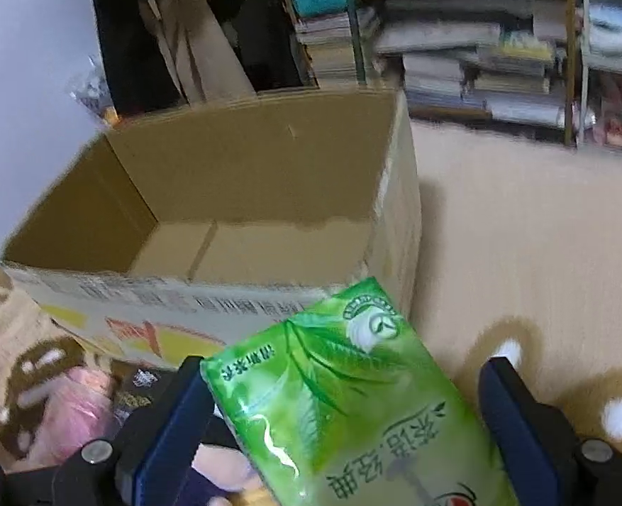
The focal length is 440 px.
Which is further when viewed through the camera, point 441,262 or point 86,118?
point 86,118

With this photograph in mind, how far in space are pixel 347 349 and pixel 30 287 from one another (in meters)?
0.232

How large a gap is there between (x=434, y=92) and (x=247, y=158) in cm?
83.9

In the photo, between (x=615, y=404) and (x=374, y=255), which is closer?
(x=374, y=255)

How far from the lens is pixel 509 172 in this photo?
1.087ft

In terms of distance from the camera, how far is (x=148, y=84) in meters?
1.067

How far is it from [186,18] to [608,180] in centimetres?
107.4

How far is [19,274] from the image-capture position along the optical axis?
0.228m

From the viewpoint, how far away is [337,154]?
0.281m

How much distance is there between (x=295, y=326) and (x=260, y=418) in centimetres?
2.4

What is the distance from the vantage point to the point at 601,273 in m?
0.241

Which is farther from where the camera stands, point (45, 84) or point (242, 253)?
point (45, 84)

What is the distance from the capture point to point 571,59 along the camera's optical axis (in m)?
0.741

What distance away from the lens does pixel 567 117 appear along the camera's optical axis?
0.839 metres

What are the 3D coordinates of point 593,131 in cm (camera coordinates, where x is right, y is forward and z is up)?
(65.2, 83.7, 28.4)

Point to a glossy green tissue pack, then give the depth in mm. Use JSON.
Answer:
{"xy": [358, 444], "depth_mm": 90}

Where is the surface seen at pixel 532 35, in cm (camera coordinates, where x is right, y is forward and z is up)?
(49.7, 81.5, 49.8)

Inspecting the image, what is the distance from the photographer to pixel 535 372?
21.4cm
